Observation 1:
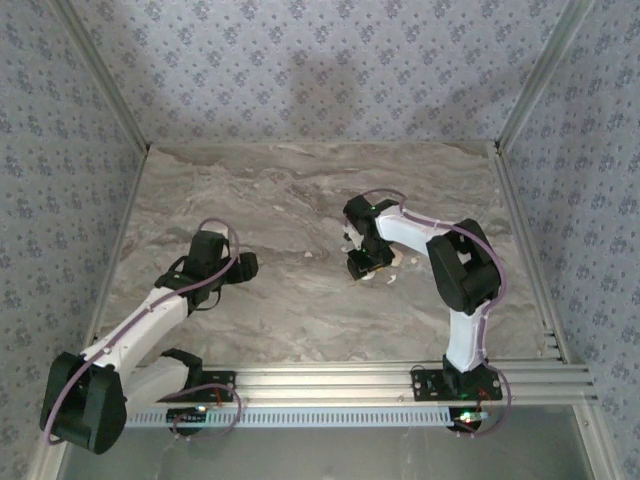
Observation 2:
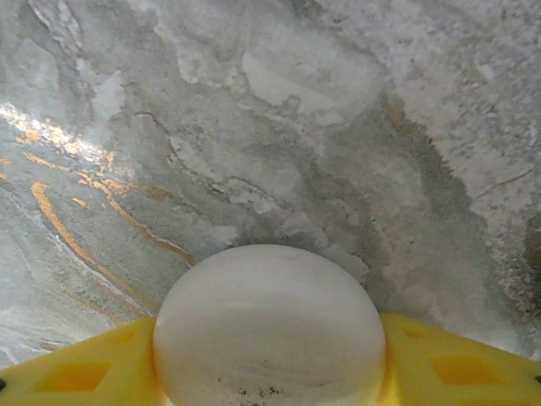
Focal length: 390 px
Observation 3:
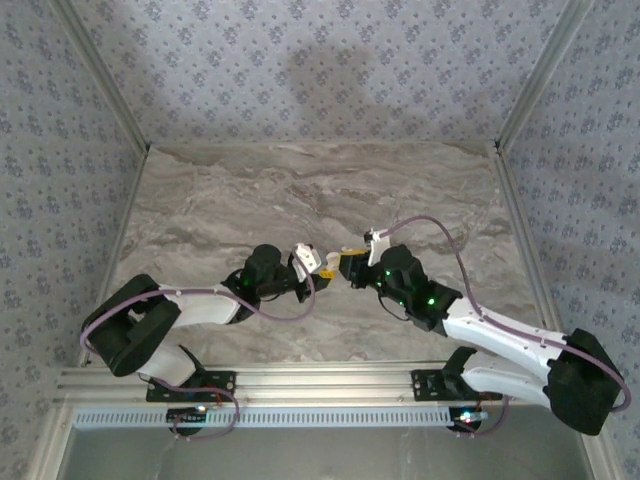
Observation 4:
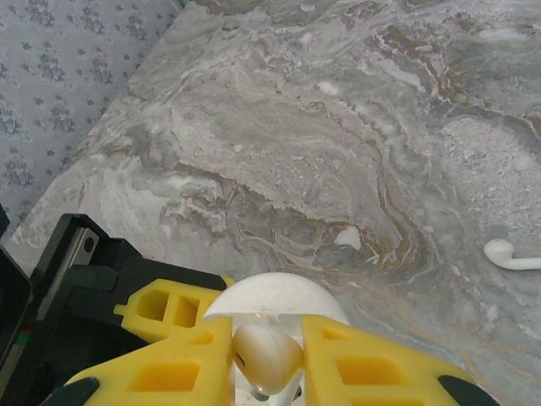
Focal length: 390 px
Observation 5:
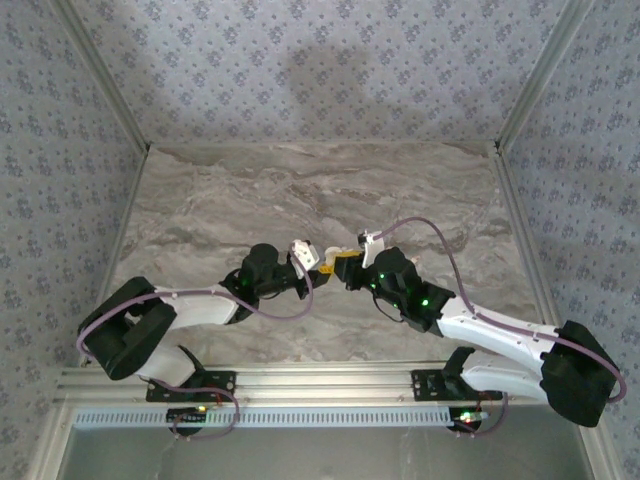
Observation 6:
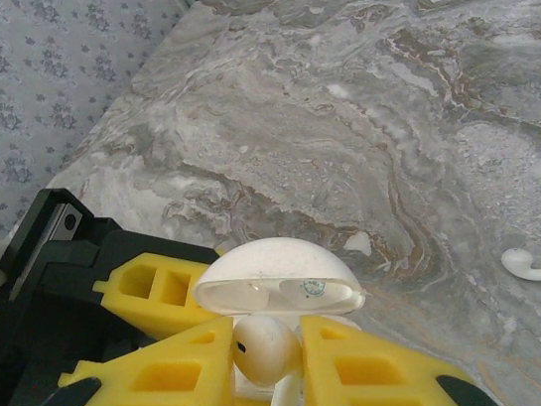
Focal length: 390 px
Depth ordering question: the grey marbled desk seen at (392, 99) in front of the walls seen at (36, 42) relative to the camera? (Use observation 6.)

yes

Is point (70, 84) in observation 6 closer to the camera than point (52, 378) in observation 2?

no

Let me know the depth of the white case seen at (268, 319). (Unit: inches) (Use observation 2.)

approx. 2.9 inches

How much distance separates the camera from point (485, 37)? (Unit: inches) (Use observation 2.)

approx. 2.5 inches

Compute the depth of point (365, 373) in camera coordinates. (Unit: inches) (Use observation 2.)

approx. 3.0 inches

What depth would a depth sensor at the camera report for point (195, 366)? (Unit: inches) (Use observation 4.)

approx. 2.8 inches

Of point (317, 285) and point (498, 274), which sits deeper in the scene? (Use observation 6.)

point (498, 274)

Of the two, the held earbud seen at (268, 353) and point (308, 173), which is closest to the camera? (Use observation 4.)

the held earbud seen at (268, 353)

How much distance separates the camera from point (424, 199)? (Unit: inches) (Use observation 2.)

approx. 3.1 inches

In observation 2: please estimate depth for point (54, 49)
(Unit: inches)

approx. 2.7 inches

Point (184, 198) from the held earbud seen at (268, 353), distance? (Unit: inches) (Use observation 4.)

approx. 13.7 inches

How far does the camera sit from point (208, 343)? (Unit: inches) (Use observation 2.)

approx. 2.9 inches

